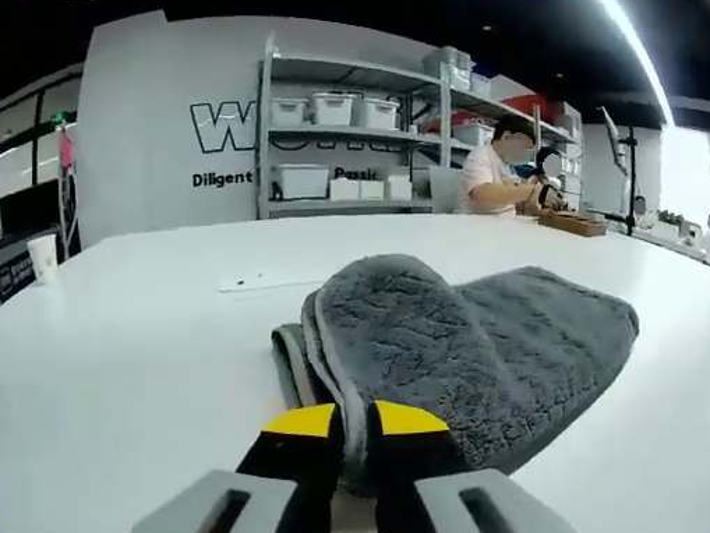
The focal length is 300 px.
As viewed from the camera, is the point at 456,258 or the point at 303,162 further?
the point at 303,162

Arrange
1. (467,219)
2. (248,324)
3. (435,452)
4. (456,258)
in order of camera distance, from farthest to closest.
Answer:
(467,219) → (456,258) → (248,324) → (435,452)

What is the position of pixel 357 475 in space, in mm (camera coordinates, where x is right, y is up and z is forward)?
(1, -78, 91)

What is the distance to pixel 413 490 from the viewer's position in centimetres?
5.5

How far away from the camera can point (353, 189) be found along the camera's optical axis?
2404mm

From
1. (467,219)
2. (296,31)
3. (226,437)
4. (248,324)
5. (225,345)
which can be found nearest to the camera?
(226,437)

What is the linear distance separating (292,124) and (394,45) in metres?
1.737

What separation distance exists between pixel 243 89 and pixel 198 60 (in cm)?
54.6

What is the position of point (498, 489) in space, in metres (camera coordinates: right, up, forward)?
(0.035, -0.053, 0.049)

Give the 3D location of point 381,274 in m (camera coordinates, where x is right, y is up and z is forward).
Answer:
(0.019, -0.005, 0.210)

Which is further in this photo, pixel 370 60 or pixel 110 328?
pixel 370 60

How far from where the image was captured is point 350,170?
284.0 centimetres

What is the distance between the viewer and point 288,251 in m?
0.523

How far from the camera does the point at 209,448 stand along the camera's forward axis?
0.412 ft

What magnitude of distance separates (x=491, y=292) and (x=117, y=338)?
1.213 ft

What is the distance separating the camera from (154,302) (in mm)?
300

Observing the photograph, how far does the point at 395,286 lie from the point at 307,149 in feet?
8.765

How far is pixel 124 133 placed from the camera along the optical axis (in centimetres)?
173.0

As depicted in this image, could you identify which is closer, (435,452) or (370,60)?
(435,452)

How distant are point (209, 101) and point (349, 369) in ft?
9.017

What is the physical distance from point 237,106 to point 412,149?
6.106 ft

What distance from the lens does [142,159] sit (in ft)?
6.271

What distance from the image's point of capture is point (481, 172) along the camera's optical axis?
134.0cm
